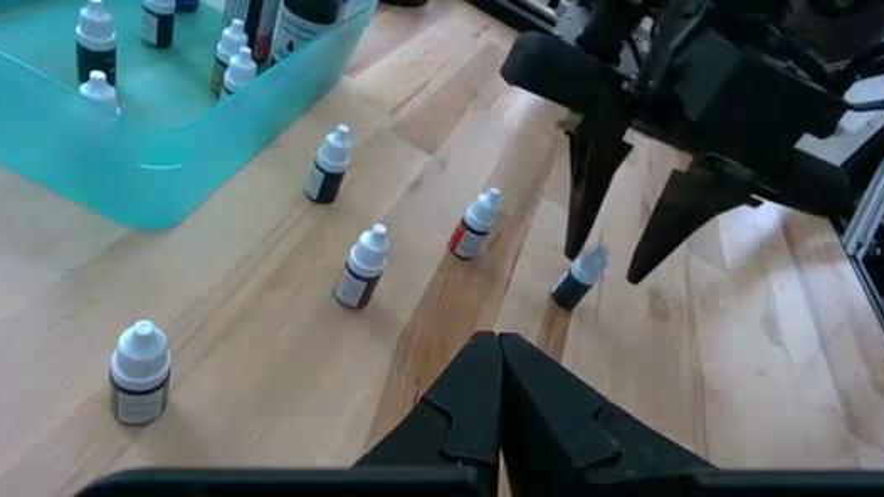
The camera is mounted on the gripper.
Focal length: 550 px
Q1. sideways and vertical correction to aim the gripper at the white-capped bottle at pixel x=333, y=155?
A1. left: 0.08m, then up: 0.01m

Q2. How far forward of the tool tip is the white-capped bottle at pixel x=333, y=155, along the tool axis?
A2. around 0.21m

